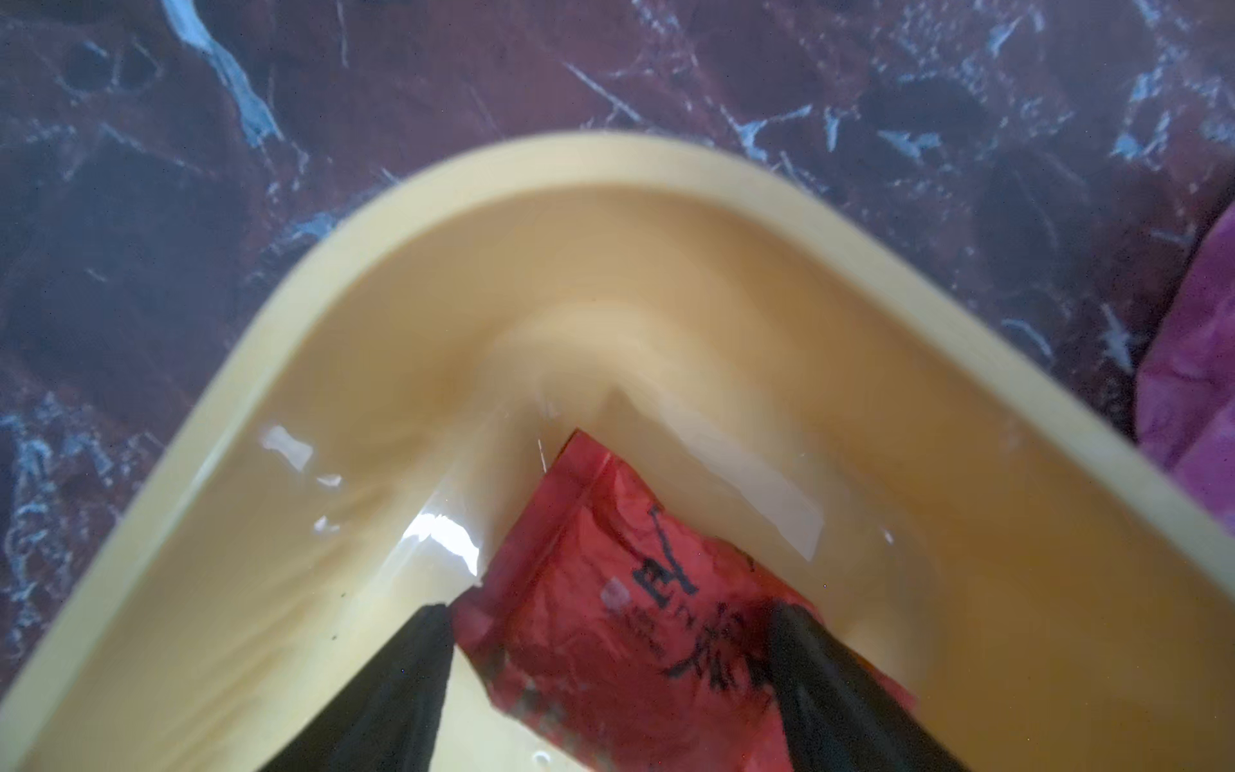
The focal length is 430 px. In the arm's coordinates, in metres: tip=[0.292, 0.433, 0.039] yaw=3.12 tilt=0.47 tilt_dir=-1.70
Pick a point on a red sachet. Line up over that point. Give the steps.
Red sachet: at (611, 628)
Going straight down, the gripper lands at: (609, 627)
Error right in the picture ≈ 0.000 m
Error up in the picture ≈ 0.003 m
Picture right, in the arm's axes = (cos(yaw), sin(yaw)) = (cos(3.12), sin(3.12)) = (-1.000, 0.022)
Picture up, in the arm's axes = (-sin(yaw), cos(yaw)) = (-0.022, -1.000)
Move = error right × picture right + error up × picture up = 0.000 × (-1.000, 0.022) + 0.003 × (-0.022, -1.000) = (0.000, -0.003) m
Goal = tip + move = (0.292, 0.433) + (0.000, -0.003) = (0.292, 0.430) m
Distance to move = √(0.000² + (-0.003)²) = 0.003 m
Lined up before the move (within 0.02 m)? 0.003 < 0.02, so yes
